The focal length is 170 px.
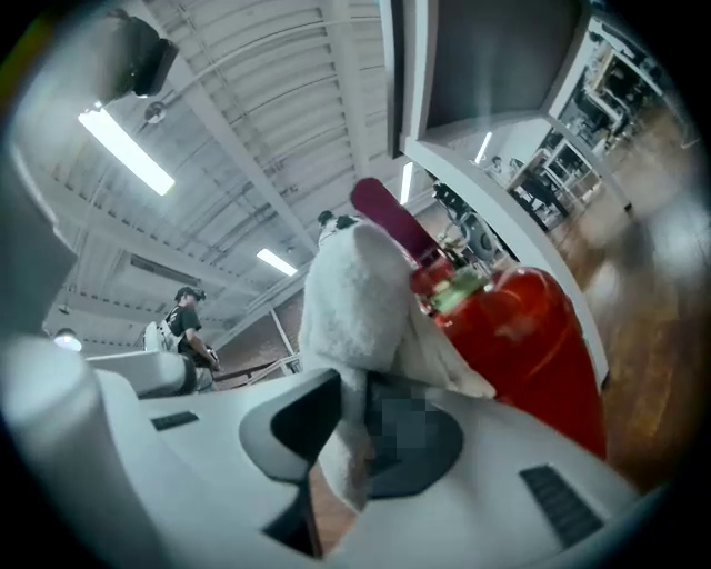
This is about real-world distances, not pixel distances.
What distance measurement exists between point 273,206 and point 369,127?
2.021 metres

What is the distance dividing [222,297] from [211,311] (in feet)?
2.227

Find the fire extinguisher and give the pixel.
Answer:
(533,333)

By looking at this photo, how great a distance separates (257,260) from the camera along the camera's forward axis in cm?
334.4

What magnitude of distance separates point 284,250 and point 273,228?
2.518 feet

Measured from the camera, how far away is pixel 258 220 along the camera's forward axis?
258.7cm

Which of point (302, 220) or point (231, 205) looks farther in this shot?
point (302, 220)

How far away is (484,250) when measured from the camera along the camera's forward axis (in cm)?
122.7

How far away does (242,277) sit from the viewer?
3.441 m

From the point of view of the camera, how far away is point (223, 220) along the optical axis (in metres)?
2.147

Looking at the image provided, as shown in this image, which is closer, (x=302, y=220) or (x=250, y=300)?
(x=302, y=220)

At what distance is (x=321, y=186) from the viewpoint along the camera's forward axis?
275.7cm

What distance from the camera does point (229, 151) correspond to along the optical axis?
4.169ft

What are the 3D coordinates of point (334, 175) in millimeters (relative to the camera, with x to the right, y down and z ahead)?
(-370, -1927, 2693)

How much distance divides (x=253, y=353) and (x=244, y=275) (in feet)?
7.329

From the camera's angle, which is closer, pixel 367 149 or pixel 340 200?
pixel 367 149

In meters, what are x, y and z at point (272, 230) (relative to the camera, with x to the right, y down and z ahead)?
(-1.596, -1.000, 2.963)

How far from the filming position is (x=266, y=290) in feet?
13.720
